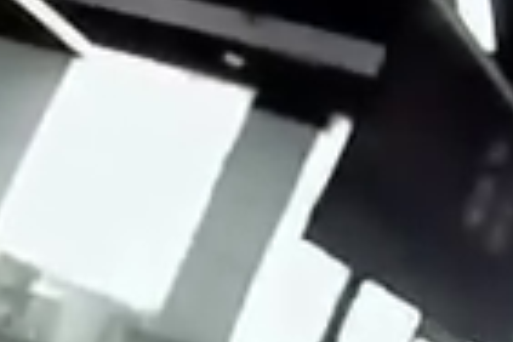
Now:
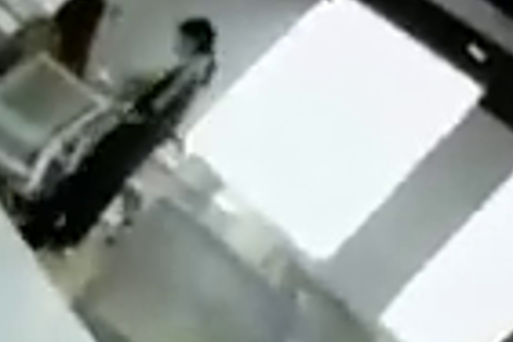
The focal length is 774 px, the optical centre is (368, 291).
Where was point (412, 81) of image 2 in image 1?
[185, 106]
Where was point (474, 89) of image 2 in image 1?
[245, 94]
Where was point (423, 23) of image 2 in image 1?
[176, 48]
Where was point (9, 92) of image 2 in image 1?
out of view
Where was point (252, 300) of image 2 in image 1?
out of view
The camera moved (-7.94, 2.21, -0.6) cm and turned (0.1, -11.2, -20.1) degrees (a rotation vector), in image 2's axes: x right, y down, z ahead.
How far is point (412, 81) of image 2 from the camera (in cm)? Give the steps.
Same point in image 1: (185, 106)
Lens distortion: too large to triangulate
Estimated depth ≈ 556.4 cm
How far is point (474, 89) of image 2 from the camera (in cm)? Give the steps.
Same point in image 1: (245, 94)
Lens distortion: too large to triangulate
Estimated depth ≈ 545.8 cm
